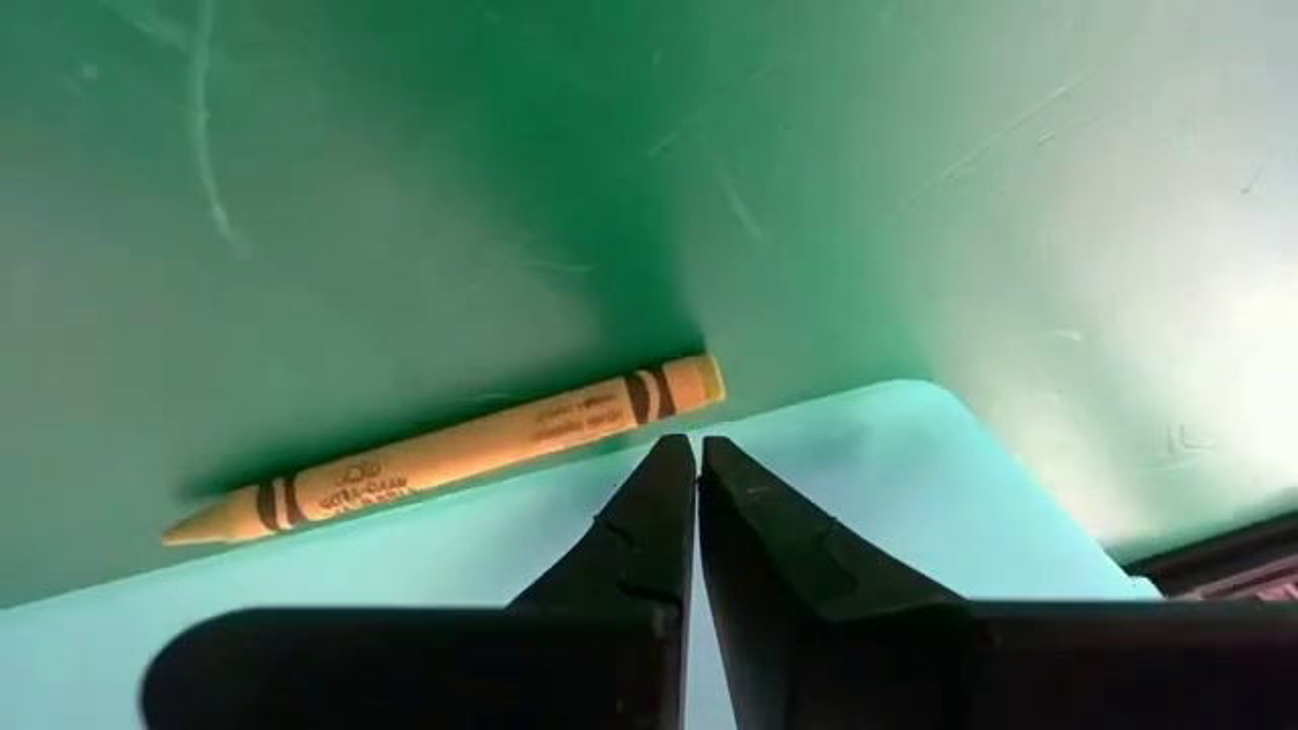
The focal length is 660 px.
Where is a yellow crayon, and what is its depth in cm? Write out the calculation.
Position in the image: (597, 412)
Edge pixels: (163, 539), (721, 375)
Apparent size = √((721 - 163)² + (539 - 375)²) = 582 px
Actual size ≈ 9.7 cm
Distance = focal length · actual size / apparent size = 660 · 9.7 / 582 = 11.0 cm
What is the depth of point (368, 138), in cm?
7.3
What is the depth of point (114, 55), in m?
0.06
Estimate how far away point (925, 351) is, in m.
0.13
